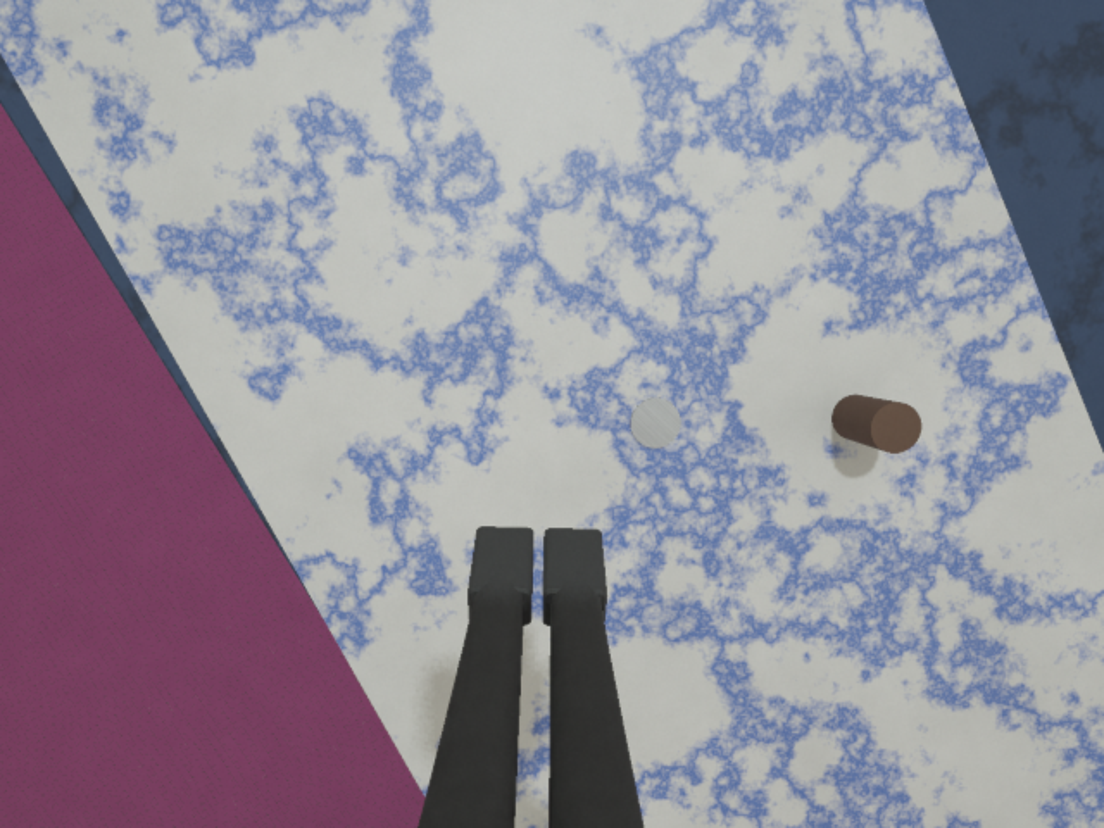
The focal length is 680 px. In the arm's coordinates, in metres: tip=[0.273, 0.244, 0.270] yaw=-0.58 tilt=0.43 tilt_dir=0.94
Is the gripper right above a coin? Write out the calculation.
Coin: at (656, 423)
Where the gripper would land: (532, 409)
Offset right in the image ≈ 0.057 m
Offset up in the image ≈ -0.005 m
Image right, in the arm's axes = (cos(yaw), sin(yaw)) = (cos(-0.58), sin(-0.58)) = (0.836, -0.548)
Image up, in the arm's axes = (-sin(yaw), cos(yaw)) = (0.548, 0.836)
Move = offset right * image right + offset up * image up = 0.057 * (0.836, -0.548) + (-0.005) * (0.548, 0.836) = (0.045, -0.035) m
Goal = tip + move = (0.273, 0.244) + (0.045, -0.035) = (0.318, 0.209) m
Distance to move = sqrt(0.045^2 + (-0.035)^2) = 0.057 m
Lined up (within 0.02 m)? 0.057 >= 0.02, so no
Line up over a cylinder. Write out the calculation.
Cylinder: at (877, 423)
Where the gripper would land: (532, 409)
Offset right in the image ≈ 0.144 m
Offset up in the image ≈ 0.001 m
Image right, in the arm's axes = (cos(yaw), sin(yaw)) = (cos(-0.58), sin(-0.58)) = (0.836, -0.548)
Image up, in the arm's axes = (-sin(yaw), cos(yaw)) = (0.548, 0.836)
Move = offset right * image right + offset up * image up = 0.144 * (0.836, -0.548) + 0.001 * (0.548, 0.836) = (0.121, -0.078) m
Goal = tip + move = (0.273, 0.244) + (0.121, -0.078) = (0.394, 0.166) m
Distance to move = sqrt(0.121^2 + (-0.078)^2) = 0.144 m
Lined up before the move (within 0.02 m)? 0.144 >= 0.02, so no
